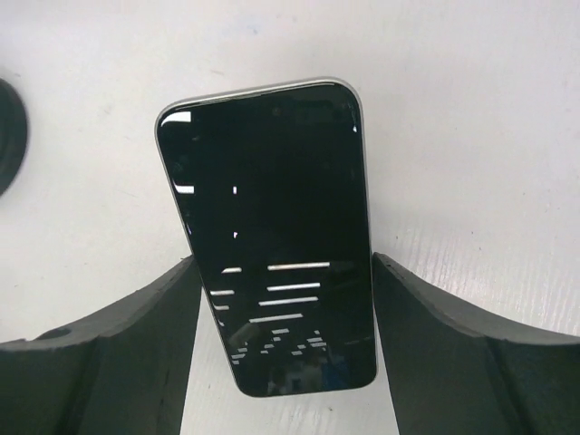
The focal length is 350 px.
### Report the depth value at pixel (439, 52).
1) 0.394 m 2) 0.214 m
2

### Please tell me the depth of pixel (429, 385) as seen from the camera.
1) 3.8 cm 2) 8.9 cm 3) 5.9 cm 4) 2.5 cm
2

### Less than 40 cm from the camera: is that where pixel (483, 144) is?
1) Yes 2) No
1

